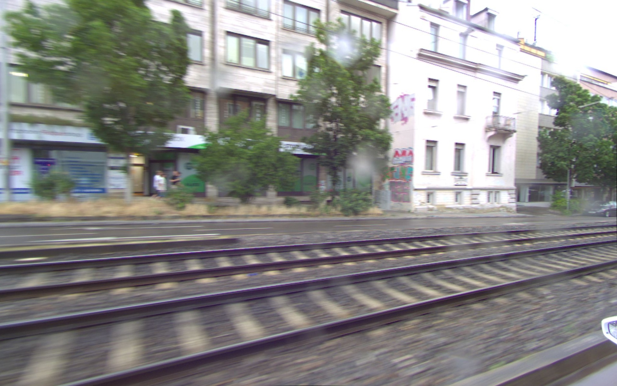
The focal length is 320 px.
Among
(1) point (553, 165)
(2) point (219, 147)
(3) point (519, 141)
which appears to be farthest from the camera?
(3) point (519, 141)

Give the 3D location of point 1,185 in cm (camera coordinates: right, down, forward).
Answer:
(-1511, -48, 1546)

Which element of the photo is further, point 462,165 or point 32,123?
point 462,165

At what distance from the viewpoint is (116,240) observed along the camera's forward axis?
23.2 ft

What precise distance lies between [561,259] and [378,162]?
61.1 ft

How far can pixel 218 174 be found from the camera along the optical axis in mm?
14990

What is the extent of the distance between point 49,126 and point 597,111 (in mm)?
42081

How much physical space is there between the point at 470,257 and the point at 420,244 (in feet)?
5.16

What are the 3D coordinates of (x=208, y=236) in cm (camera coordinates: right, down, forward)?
(-263, 102, 810)

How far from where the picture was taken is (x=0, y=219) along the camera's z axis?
35.7ft

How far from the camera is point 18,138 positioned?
51.2 ft

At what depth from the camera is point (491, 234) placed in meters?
10.6

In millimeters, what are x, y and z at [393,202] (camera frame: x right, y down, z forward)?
(6354, 503, 24260)

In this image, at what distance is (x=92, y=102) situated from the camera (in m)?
13.7

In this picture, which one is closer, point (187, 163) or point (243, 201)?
point (243, 201)

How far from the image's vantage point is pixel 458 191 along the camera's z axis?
25.2 m

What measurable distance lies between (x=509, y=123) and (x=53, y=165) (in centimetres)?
3193

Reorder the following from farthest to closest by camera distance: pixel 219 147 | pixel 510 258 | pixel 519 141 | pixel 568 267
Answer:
pixel 519 141 → pixel 219 147 → pixel 510 258 → pixel 568 267

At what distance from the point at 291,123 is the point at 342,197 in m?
7.33

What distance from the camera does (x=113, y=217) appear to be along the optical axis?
40.8 ft

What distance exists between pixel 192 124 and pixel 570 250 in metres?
18.3

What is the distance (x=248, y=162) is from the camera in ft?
50.6

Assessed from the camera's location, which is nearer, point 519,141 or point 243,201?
point 243,201
